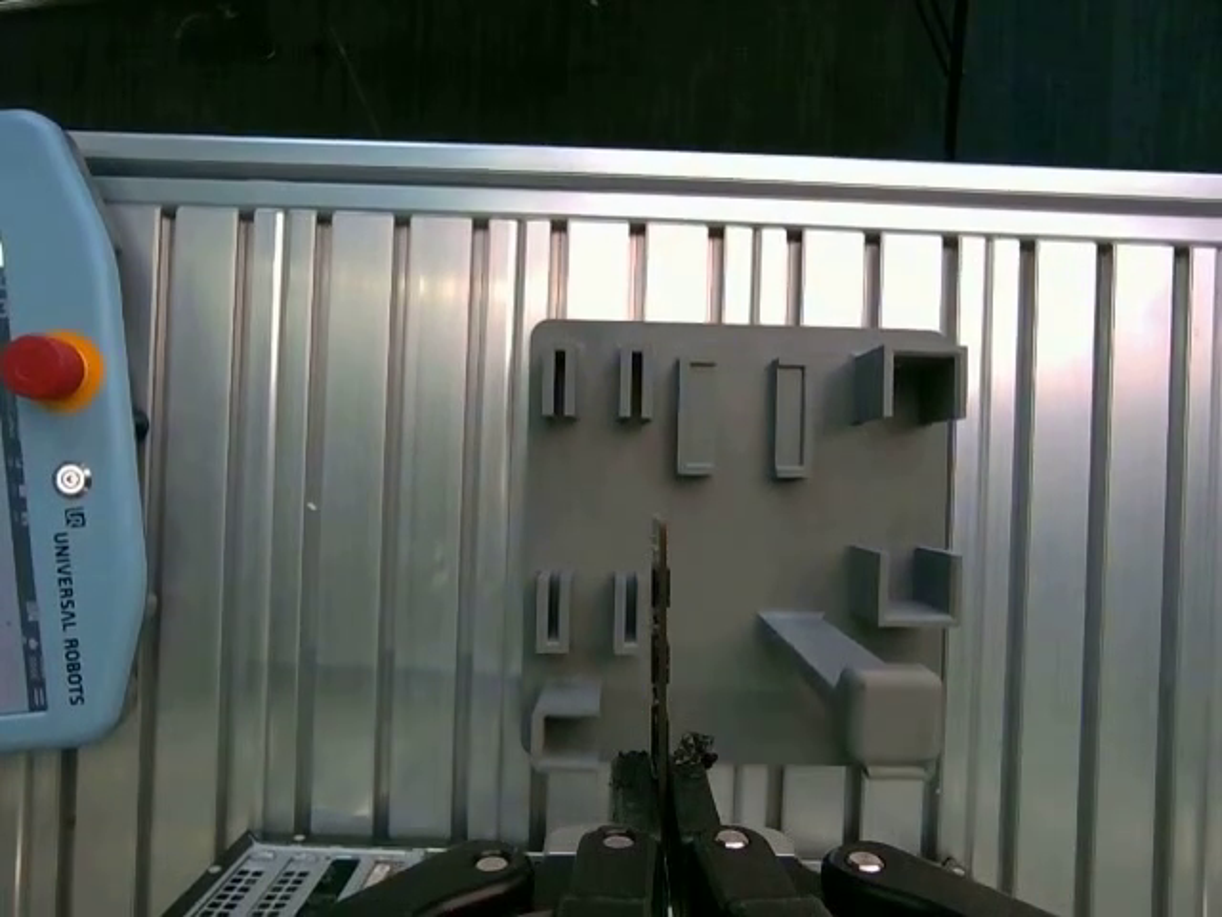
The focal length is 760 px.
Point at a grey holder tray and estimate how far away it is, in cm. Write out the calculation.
Pixel: (787, 447)
Edges: (736, 762), (748, 327)
Size in the image = sqrt((748 - 736)**2 + (762 - 327)**2) = 435 px
Actual size ~ 21.5 cm
Depth = focal length * actual size / size in the image = 760 * 21.5 / 435 = 37.6 cm
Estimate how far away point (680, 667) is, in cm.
37.3
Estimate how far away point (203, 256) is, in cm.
37.7
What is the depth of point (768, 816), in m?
0.379
